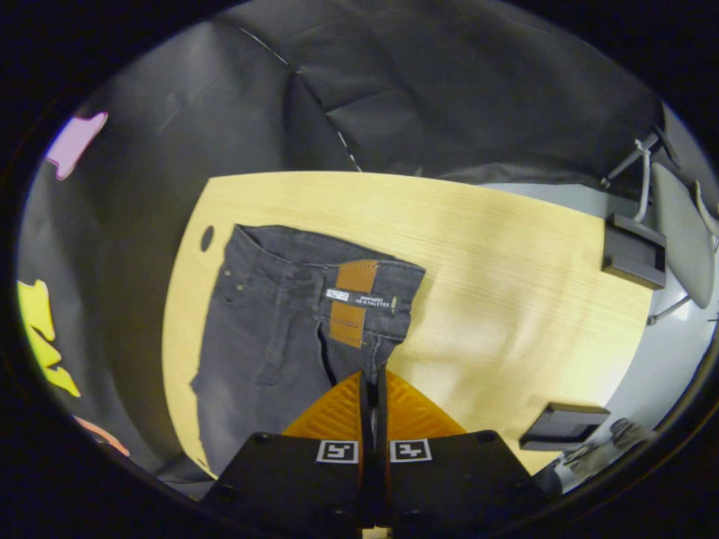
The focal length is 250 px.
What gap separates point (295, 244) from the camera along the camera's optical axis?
0.258 m

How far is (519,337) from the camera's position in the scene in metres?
0.148

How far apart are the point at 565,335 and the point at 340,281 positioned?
0.207 metres

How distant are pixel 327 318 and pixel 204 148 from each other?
55.0 centimetres

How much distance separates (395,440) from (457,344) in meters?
0.125

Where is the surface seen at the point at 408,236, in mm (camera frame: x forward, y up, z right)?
(208, 33, 44)

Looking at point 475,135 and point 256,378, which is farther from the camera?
point 475,135

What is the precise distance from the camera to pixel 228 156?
1.521 ft

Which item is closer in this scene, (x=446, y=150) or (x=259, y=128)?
(x=259, y=128)

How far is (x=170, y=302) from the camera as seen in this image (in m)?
0.451

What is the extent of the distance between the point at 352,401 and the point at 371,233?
0.168 m

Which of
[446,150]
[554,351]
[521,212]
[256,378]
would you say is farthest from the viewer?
[446,150]

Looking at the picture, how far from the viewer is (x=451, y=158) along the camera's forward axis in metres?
0.783

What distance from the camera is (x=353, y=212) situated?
24.0 centimetres

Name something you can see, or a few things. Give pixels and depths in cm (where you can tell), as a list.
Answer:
- waist [311, 293]: 23.6 cm
- chair [681, 224]
- black box [633, 251]

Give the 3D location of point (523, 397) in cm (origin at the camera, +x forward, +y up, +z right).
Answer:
(13.1, -11.8, 13.2)

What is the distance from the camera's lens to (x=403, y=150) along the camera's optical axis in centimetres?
76.7

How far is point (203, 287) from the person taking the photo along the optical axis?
366 millimetres
